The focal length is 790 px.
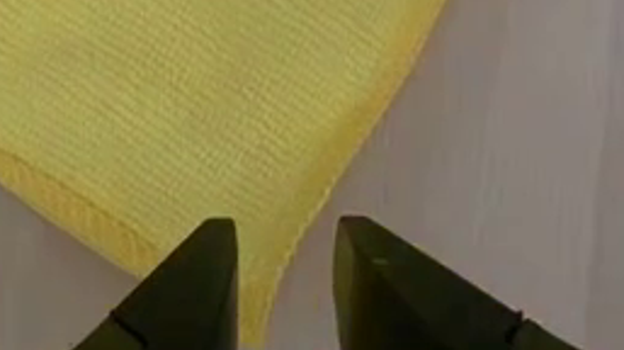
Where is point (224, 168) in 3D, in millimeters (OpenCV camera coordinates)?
(-17, -1, 152)

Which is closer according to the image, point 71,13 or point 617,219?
point 71,13

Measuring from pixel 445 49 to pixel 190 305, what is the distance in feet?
0.346

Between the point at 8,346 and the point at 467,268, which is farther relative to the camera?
the point at 467,268

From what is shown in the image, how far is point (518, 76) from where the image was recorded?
0.563 ft

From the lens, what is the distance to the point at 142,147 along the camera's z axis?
0.148 meters

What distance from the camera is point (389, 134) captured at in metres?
0.164

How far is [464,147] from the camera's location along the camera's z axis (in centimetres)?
16.9

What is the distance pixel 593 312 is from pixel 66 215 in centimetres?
11.2

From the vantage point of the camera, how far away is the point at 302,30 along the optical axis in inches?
6.10

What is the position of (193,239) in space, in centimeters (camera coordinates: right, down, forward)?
(-1.5, 0.8, 9.6)

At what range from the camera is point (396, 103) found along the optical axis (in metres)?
0.164

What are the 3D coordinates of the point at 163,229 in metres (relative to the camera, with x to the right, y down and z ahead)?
(-0.029, 0.010, 0.149)

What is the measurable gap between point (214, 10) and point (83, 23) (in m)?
0.026

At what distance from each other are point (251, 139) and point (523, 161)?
59mm

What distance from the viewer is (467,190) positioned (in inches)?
6.66

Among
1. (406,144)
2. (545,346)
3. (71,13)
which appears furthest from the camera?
(406,144)

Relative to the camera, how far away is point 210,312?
75mm

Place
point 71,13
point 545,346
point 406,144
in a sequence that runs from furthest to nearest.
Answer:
point 406,144 → point 71,13 → point 545,346

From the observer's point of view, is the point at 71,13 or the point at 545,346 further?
the point at 71,13

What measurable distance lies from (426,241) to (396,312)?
0.089 meters

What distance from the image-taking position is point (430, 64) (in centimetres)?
16.6
